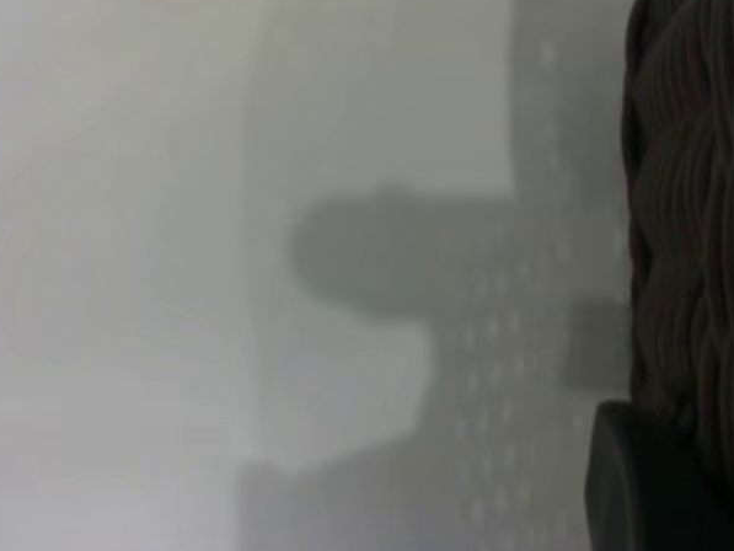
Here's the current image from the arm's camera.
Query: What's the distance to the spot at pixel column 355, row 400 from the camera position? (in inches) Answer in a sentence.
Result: The camera is separated from the spot at pixel column 355, row 400 by 8.1in.
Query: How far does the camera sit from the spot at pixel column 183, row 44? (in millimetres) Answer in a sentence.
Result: The spot at pixel column 183, row 44 appears at a camera distance of 214mm.
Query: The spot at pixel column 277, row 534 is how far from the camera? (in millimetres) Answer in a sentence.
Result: The z-distance from the camera to the spot at pixel column 277, row 534 is 208mm.
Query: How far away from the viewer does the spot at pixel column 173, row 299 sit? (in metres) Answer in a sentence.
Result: Looking through the camera, the spot at pixel column 173, row 299 is about 0.212m away.
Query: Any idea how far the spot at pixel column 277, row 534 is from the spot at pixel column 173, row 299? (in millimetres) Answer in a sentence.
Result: The spot at pixel column 277, row 534 and the spot at pixel column 173, row 299 are 71mm apart.
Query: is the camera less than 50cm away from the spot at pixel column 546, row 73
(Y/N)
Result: Y.
